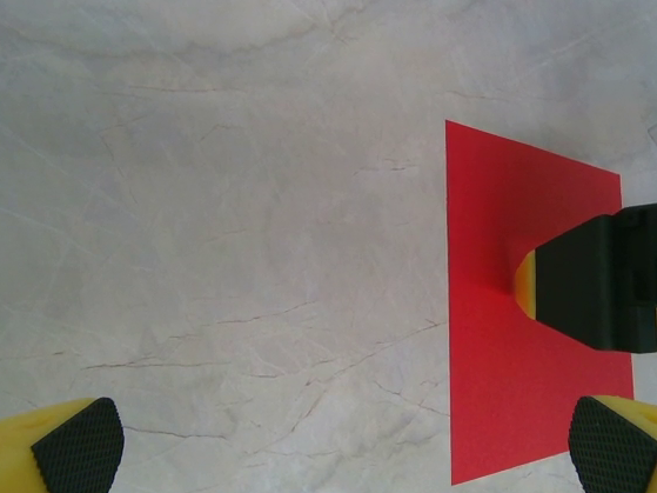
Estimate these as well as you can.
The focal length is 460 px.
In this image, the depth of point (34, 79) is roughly 15.0 cm.
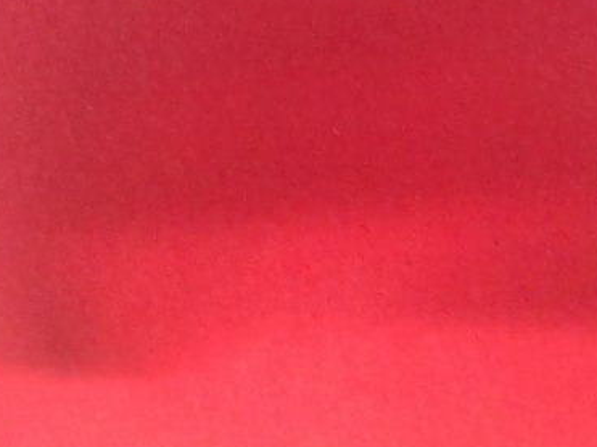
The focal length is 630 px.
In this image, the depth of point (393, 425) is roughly 10.7 cm.
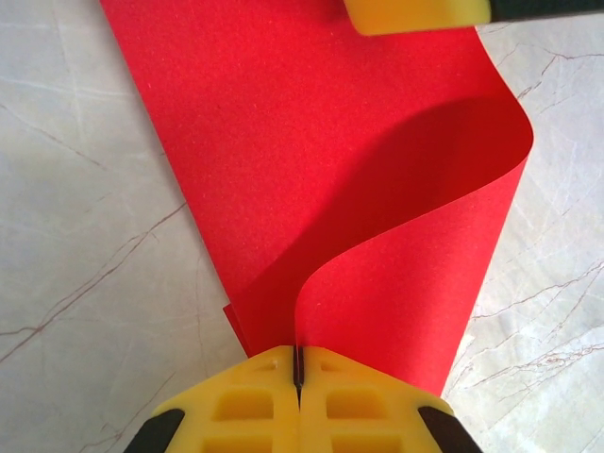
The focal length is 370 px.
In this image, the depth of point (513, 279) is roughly 12.8 cm.
